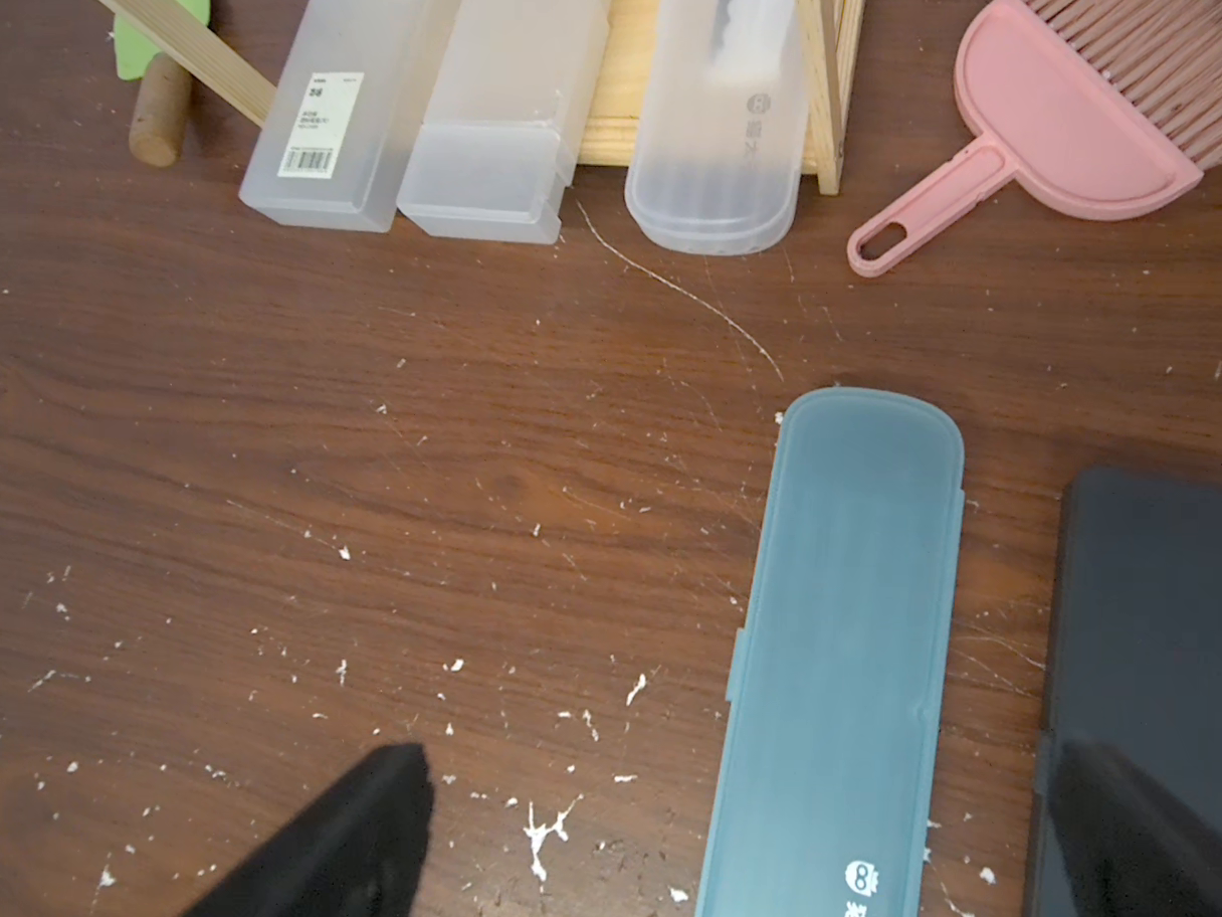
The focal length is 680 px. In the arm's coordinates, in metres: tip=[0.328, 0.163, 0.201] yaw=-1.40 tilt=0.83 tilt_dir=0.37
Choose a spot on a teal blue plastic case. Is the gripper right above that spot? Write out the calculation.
Teal blue plastic case: pixel (814, 853)
Spot straight below the gripper: (807, 707)
Gap right in the image ≈ -0.001 m
Gap up in the image ≈ -0.045 m
Image right, in the arm's axes = (cos(yaw), sin(yaw)) = (cos(-1.40), sin(-1.40)) = (0.170, -0.985)
Image up, in the arm's axes = (-sin(yaw), cos(yaw)) = (0.985, 0.170)
Move = gap right × image right + gap up × image up = -0.001 × (0.170, -0.985) + (-0.045) × (0.985, 0.170) = (-0.044, -0.007) m
New position = tip + move = (0.328, 0.163) + (-0.044, -0.007) = (0.284, 0.156) m
Distance to move = √((-0.044)² + (-0.007)²) = 0.045 m
Lined up (within 0.02 m)? 0.045 ≥ 0.02, so no
